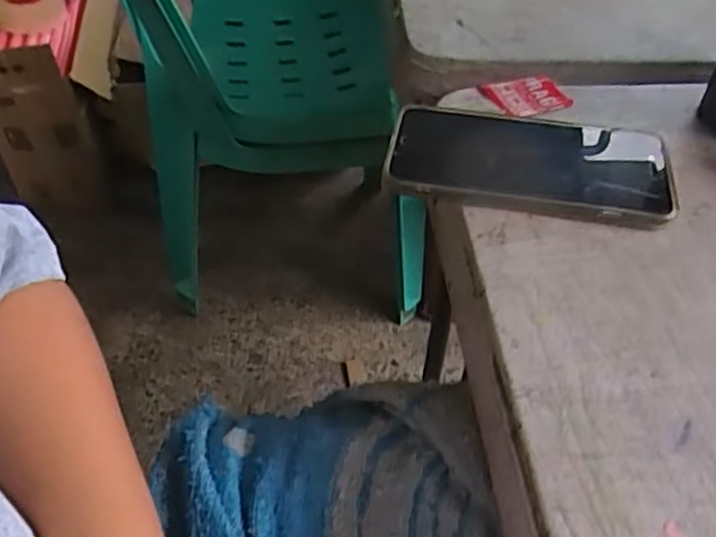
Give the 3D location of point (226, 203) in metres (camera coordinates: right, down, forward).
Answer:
(-0.283, -0.139, 1.476)

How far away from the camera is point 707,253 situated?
36.9 cm

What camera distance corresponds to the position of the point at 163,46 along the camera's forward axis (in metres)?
0.83

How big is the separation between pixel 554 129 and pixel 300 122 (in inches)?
22.02

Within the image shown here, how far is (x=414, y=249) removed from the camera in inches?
45.67

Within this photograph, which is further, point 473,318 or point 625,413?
point 473,318

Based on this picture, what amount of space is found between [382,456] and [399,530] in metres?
0.04

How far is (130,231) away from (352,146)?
67.2 cm

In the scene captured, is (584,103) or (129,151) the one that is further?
(129,151)

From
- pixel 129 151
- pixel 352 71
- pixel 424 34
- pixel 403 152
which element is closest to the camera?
pixel 403 152

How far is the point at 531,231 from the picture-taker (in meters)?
0.38

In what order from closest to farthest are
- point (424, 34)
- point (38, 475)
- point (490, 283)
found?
point (38, 475) < point (490, 283) < point (424, 34)

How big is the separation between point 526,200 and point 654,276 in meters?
0.08

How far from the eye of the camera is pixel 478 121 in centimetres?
42.5

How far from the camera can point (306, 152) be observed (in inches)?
36.52

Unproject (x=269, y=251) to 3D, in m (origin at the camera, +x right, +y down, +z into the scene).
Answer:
(-0.188, -0.037, 1.453)

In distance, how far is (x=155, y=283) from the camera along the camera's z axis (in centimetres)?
132.5

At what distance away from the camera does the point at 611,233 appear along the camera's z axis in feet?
1.24

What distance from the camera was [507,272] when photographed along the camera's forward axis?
1.163ft

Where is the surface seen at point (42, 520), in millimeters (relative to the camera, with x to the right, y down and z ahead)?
(-123, 98, 265)

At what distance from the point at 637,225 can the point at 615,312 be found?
67mm

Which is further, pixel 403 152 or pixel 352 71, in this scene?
pixel 352 71

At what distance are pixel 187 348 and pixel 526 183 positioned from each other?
3.042 ft
